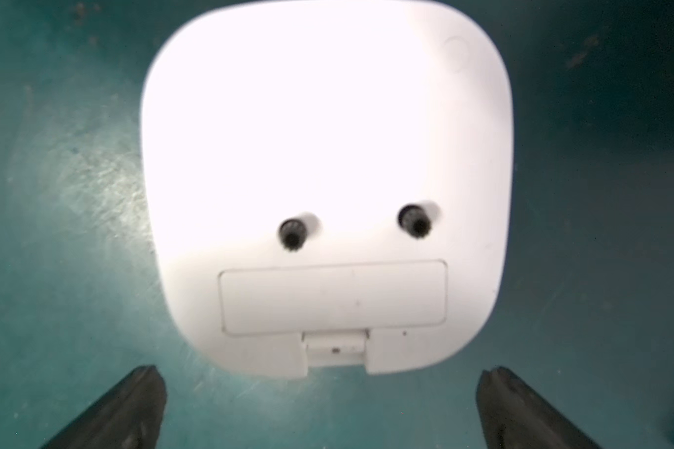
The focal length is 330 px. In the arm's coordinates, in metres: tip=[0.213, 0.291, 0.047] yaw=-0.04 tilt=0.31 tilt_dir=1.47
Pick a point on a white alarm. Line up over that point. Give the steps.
White alarm: at (328, 129)
Going straight down, the gripper lands at: (311, 319)
Error right in the picture ≈ 0.003 m
Error up in the picture ≈ 0.068 m
Picture right, in the arm's axes = (cos(yaw), sin(yaw)) = (cos(-0.04), sin(-0.04)) = (0.999, -0.040)
Picture up, in the arm's axes = (-sin(yaw), cos(yaw)) = (0.040, 0.999)
Move = error right * picture right + error up * picture up = 0.003 * (0.999, -0.040) + 0.068 * (0.040, 0.999) = (0.006, 0.068) m
New position = tip + move = (0.213, 0.291) + (0.006, 0.068) = (0.219, 0.359) m
Distance to move = sqrt(0.006^2 + 0.068^2) = 0.068 m
Already lined up (within 0.02 m)? 0.068 >= 0.02, so no
